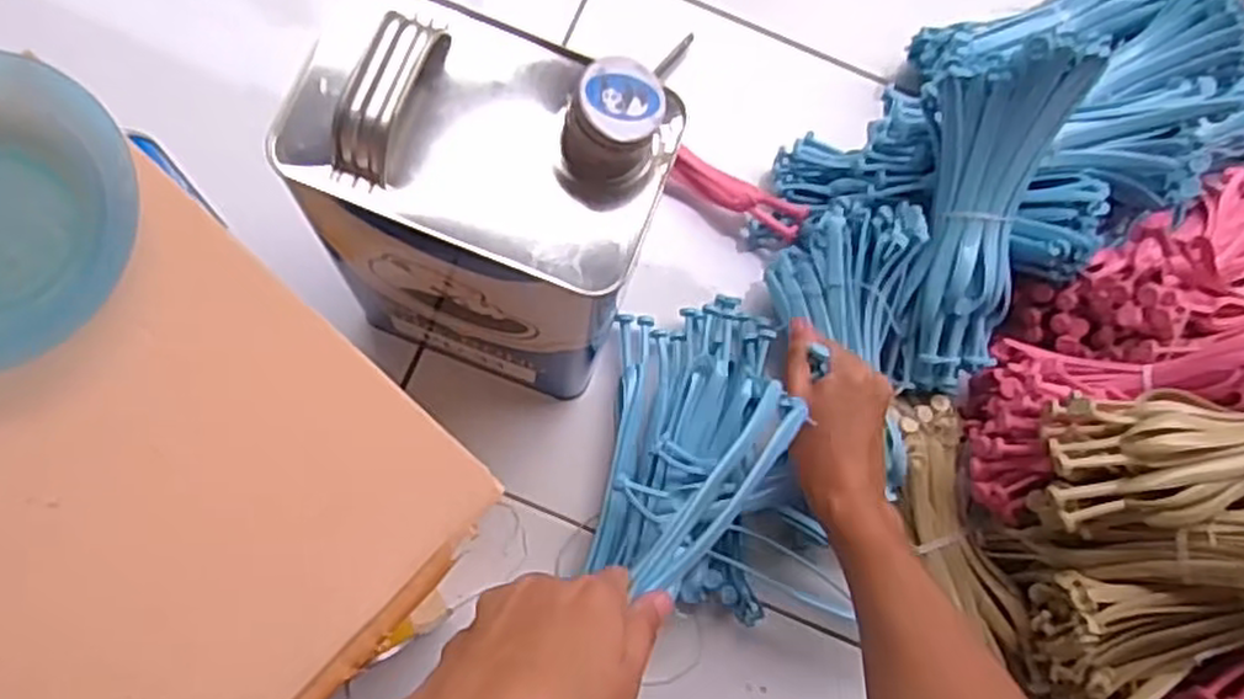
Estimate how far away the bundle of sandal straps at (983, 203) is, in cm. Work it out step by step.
Edges: (1043, 38), (900, 390)
Actual size: about 24.3 cm
Apparent size = sqrt((1043 - 900)^2 + (390 - 38)^2) = 380 px
Focal length: about 860 px
Distance = focal length * actual size / apparent size = 860 * 24.3 / 380 = 55.0 cm
